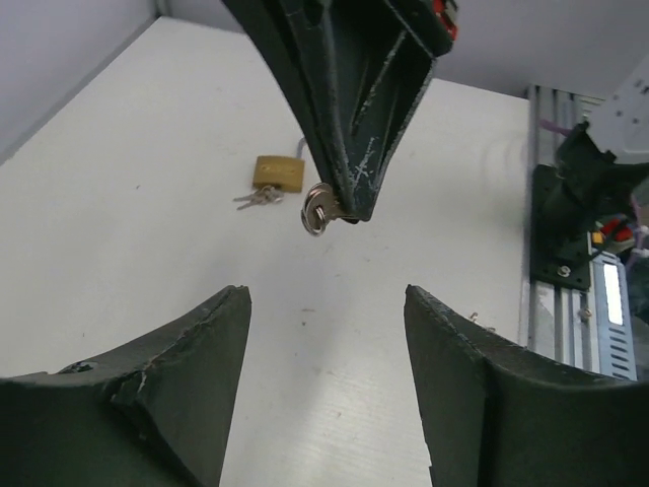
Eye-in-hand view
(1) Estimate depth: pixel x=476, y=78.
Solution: Roughly 72.3 centimeters.
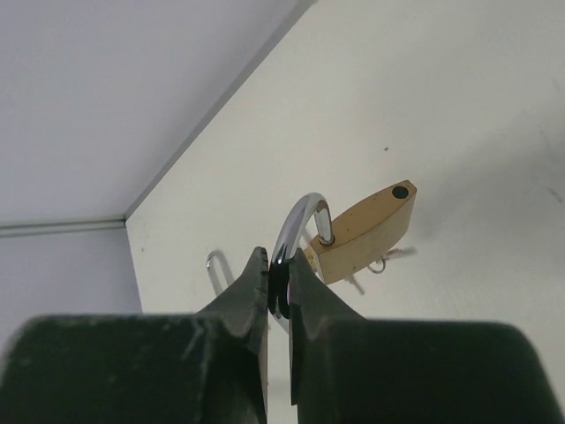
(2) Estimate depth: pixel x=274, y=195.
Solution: Roughly 44.3 centimeters.
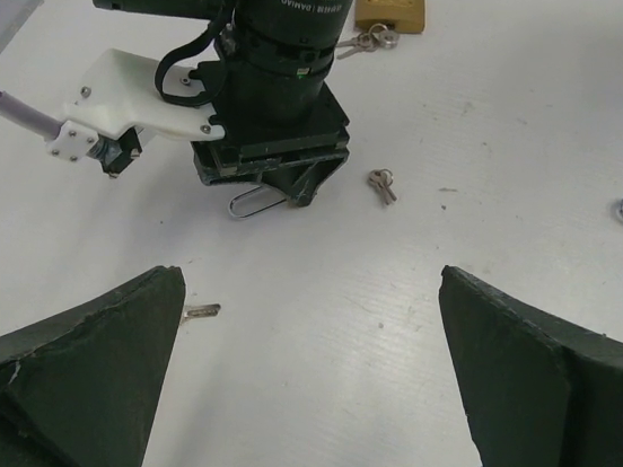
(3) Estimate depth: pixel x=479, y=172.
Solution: Roughly 37.0 centimeters.
